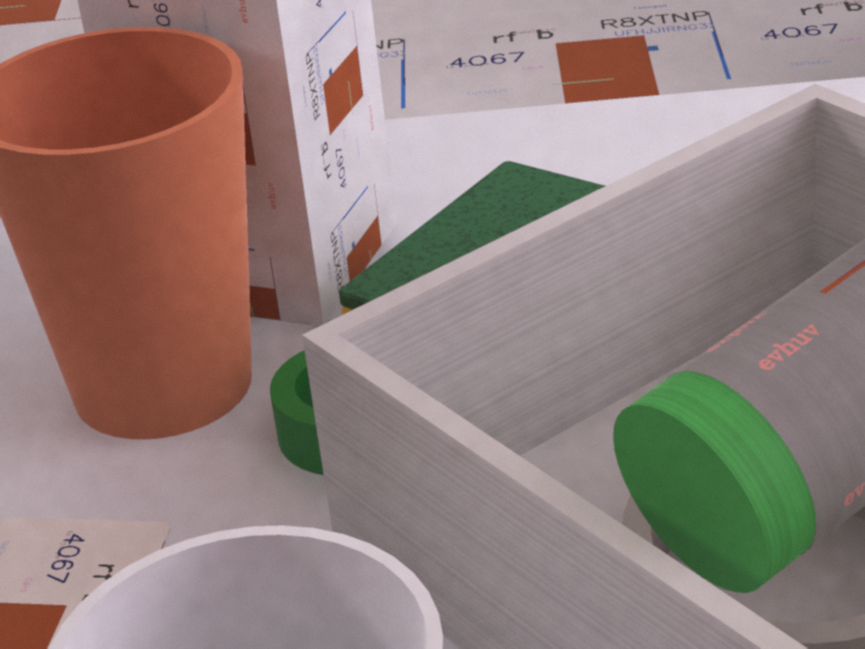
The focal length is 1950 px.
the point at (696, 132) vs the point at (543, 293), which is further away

The point at (696, 132)

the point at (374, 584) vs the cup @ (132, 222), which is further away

The cup @ (132, 222)

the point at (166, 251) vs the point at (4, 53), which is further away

The point at (4, 53)

